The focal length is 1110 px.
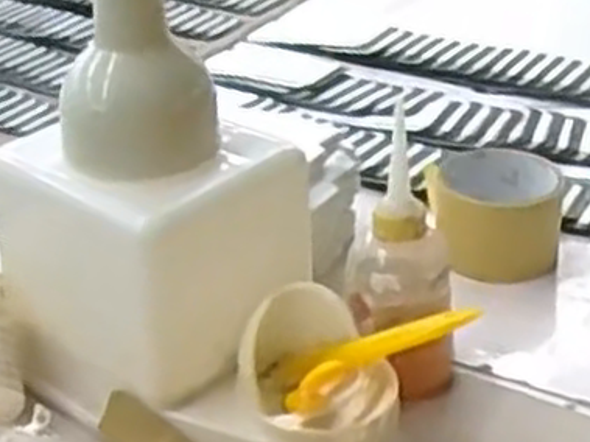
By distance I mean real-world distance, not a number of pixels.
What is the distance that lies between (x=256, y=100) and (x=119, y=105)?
45.5 cm

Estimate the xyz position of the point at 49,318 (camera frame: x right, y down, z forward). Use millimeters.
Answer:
(-149, 59, 666)

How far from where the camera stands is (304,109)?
104.2 centimetres

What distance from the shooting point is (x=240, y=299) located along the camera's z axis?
24.74 inches

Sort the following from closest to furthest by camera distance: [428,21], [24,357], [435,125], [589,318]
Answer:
[24,357] < [589,318] < [435,125] < [428,21]

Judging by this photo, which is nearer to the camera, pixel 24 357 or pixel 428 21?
pixel 24 357

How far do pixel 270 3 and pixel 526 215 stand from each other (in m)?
0.625

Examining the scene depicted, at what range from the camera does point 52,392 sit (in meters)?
0.650

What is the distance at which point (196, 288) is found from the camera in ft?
1.970

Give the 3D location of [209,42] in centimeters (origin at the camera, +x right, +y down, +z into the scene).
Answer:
(-9.7, -20.2, 125.0)

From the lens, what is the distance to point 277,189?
2.051 ft

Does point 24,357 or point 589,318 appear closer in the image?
point 24,357

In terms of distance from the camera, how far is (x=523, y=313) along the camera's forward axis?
78.1cm

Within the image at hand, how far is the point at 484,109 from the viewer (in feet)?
3.363

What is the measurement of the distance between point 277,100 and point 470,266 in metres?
0.318

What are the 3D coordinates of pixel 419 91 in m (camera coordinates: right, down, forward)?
(0.115, -0.123, 1.065)

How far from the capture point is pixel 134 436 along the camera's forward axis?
625 mm

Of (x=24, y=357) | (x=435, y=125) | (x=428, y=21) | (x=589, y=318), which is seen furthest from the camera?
(x=428, y=21)

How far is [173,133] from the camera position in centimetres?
62.2

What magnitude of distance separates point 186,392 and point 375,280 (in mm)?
130

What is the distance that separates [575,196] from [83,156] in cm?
44.3

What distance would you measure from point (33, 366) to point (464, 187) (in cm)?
34.6

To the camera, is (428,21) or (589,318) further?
(428,21)
